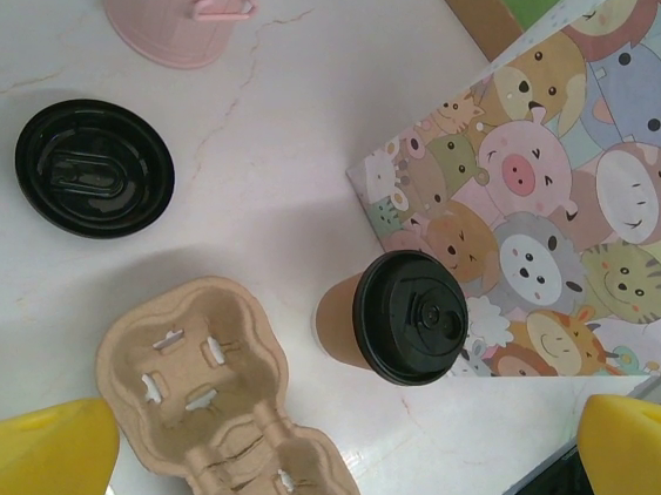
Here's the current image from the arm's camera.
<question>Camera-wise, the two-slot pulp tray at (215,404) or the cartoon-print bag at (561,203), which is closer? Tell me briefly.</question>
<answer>It looks like the cartoon-print bag is nearer.</answer>
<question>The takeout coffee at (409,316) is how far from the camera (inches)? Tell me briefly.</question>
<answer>It's roughly 11 inches from the lens.</answer>
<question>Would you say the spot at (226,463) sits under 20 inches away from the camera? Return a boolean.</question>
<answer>true</answer>
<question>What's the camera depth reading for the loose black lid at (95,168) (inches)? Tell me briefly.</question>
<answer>Around 12 inches.</answer>
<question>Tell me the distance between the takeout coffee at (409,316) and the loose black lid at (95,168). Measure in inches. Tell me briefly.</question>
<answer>Roughly 9 inches in a straight line.</answer>
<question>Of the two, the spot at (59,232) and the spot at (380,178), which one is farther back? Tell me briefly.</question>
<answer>The spot at (380,178) is more distant.</answer>
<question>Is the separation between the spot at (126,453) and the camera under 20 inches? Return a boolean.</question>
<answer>true</answer>
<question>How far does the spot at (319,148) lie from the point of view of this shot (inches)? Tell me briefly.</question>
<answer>The depth is 16 inches.</answer>
